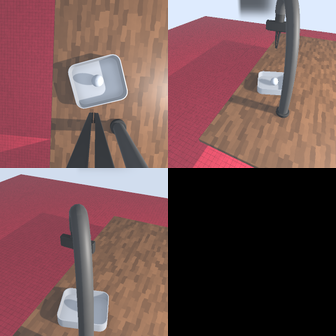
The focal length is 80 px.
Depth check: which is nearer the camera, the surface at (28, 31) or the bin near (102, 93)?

Should be the bin near (102, 93).

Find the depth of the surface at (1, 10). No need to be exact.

That's 5 feet.

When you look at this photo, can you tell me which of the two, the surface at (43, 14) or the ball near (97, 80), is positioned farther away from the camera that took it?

the surface at (43, 14)

